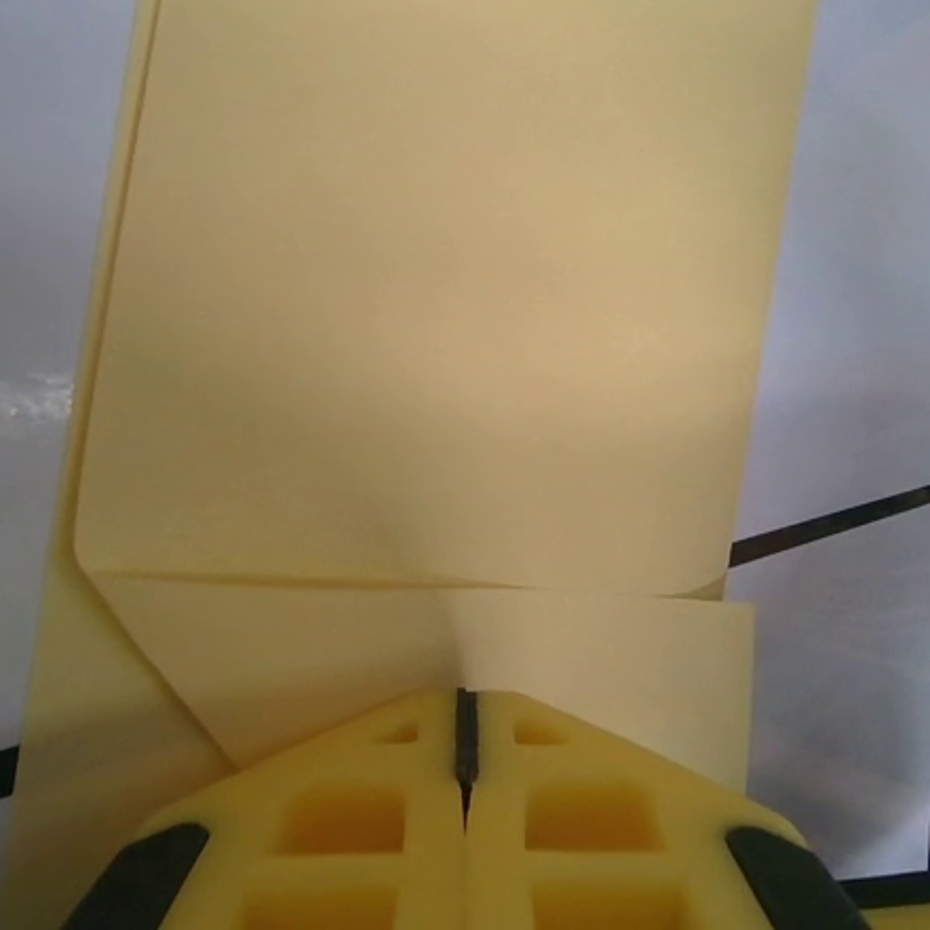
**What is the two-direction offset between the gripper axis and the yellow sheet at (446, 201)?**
left by 2 mm; up by 54 mm

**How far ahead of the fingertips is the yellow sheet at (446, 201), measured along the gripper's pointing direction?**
22 mm

